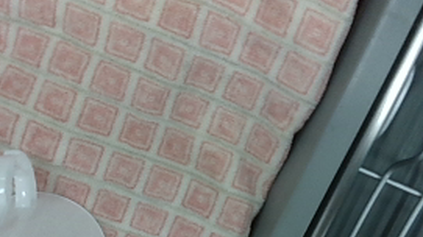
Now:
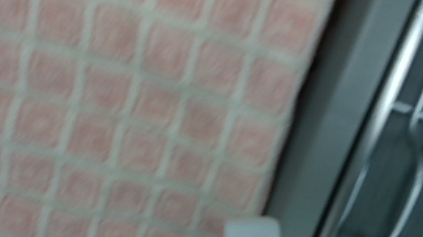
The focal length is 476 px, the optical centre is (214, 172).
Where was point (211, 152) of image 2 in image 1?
[281, 38]
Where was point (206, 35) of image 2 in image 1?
out of view
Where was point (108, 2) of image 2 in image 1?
out of view
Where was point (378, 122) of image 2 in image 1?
out of view
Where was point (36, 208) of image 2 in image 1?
[127, 74]
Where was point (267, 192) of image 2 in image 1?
[325, 81]
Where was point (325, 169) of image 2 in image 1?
[380, 56]
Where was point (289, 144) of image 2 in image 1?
[349, 40]
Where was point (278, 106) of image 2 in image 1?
[345, 1]
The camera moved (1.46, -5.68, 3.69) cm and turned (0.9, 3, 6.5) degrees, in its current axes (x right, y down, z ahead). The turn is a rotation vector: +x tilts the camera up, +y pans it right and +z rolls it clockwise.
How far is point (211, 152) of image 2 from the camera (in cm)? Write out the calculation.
In image 1: (281, 38)
Lens distortion: small
Without the rotation = (281, 38) rotated by (-0.9, -3, -6.5) degrees = (241, 41)
Disparity in y = 41 - 152 = -111 px
Pixels from centre = 41 - 172 = -131 px
Depth = (focal length · move down - pixels from centre · move ahead) / disparity = (476 · (-5.68) - (-131) · 3.69) / (-111) = (-2703.68 - (-483.39)) / (-111) = -2220.29 / (-111) = 20.0 cm
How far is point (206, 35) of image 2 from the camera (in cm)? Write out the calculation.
In image 1: out of view, so can't triangulate
Depth ≈ 19.3 cm
